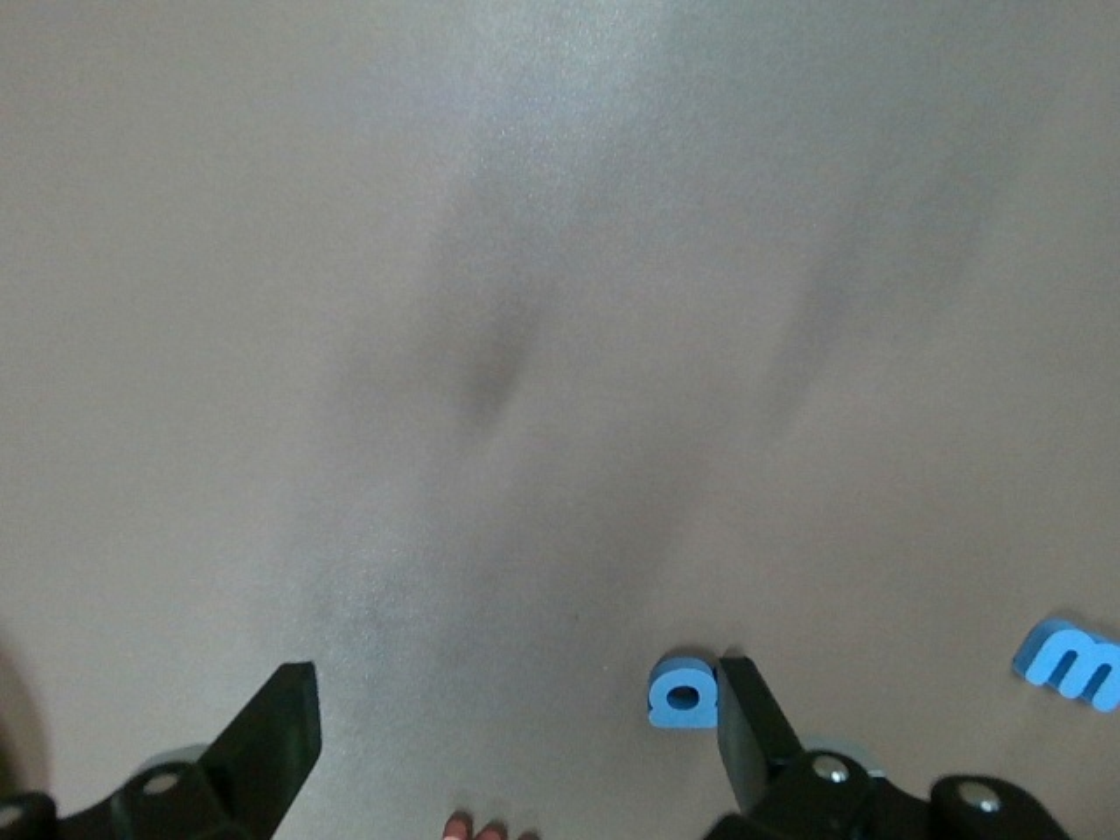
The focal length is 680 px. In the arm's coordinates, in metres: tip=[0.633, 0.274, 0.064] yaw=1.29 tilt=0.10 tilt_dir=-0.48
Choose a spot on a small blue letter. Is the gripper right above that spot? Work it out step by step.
Small blue letter: pixel (683, 683)
Going straight down, the gripper lands at: (534, 556)
Offset right in the image ≈ 0.051 m
Offset up in the image ≈ -0.045 m
Image right, in the arm's axes = (cos(yaw), sin(yaw)) = (cos(1.29), sin(1.29)) = (0.277, 0.961)
Image up, in the arm's axes = (-sin(yaw), cos(yaw)) = (-0.961, 0.277)
Move = offset right × image right + offset up × image up = 0.051 × (0.277, 0.961) + (-0.045) × (-0.961, 0.277) = (0.057, 0.037) m
New position = tip + move = (0.633, 0.274) + (0.057, 0.037) = (0.690, 0.311) m
Length of the move = √(0.057² + 0.037²) = 0.068 m
Lined up (within 0.02 m)? 0.068 ≥ 0.02, so no
